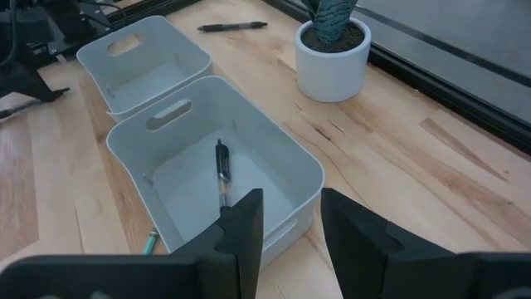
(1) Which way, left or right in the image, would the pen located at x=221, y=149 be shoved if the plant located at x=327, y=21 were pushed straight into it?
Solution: left
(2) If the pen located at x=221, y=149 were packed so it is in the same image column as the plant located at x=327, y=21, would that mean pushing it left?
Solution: no
